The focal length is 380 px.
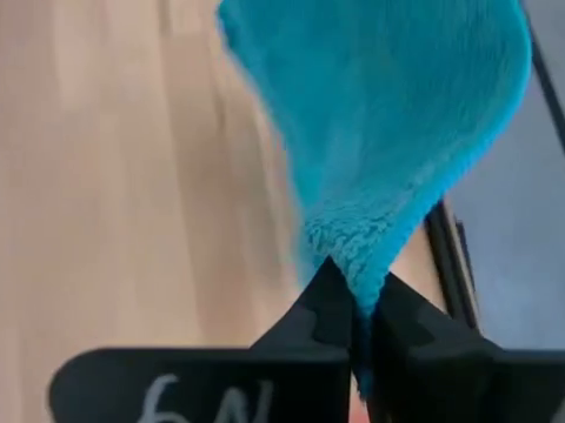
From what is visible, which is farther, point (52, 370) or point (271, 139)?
point (271, 139)

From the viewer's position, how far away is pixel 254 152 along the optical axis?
1.289 feet

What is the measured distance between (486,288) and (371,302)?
1477 millimetres

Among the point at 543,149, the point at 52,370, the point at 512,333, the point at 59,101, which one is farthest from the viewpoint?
the point at 543,149

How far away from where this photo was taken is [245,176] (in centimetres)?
38.5

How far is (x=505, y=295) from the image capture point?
1.345 metres

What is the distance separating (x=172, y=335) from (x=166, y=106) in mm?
219

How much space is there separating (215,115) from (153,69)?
77mm

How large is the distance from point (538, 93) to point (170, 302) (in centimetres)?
183.7

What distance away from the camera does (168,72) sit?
0.396m

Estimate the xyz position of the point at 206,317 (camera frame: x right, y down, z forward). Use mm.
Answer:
(-68, 96, 349)

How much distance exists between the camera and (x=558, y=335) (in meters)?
1.348

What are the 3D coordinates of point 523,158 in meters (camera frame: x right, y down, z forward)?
(0.983, -0.219, 1.498)

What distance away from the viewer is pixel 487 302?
4.352 ft

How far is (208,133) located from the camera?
38.9cm

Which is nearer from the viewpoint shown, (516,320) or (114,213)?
(114,213)

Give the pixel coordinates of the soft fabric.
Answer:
[387, 141]

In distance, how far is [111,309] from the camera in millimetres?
337
